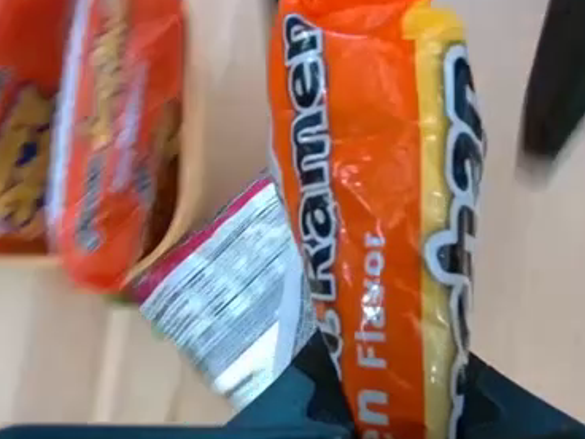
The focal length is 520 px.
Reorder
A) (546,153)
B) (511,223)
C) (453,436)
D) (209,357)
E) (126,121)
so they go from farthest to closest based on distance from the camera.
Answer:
(511,223) > (209,357) > (126,121) > (546,153) > (453,436)

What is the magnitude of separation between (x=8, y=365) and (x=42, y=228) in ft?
0.33

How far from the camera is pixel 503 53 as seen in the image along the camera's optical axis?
0.30 meters

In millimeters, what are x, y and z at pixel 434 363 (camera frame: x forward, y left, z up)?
(62, -18, -18)

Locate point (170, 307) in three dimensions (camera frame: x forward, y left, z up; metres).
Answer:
(0.265, 0.061, -0.045)

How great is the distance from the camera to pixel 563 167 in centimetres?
29.3

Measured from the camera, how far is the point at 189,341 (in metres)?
0.26

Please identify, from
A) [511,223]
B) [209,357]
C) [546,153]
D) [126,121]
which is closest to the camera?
[546,153]

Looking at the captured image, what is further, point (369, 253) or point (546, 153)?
point (546, 153)

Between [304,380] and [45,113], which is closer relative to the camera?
[304,380]

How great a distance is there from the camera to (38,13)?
0.21 m

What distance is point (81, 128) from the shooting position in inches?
7.50

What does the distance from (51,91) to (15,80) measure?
0.02m

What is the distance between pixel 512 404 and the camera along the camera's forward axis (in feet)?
0.20

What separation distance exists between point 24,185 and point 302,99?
0.671ft

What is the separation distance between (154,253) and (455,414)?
7.19 inches

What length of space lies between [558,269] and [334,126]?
0.27m

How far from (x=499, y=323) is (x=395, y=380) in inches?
9.90

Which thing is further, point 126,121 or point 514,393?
point 126,121

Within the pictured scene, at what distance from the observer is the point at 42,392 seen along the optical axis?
0.978 feet

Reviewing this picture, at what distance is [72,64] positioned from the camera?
0.627 ft

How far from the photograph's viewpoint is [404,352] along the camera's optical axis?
0.206 ft

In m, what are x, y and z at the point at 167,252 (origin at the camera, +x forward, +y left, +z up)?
(0.268, 0.064, -0.017)
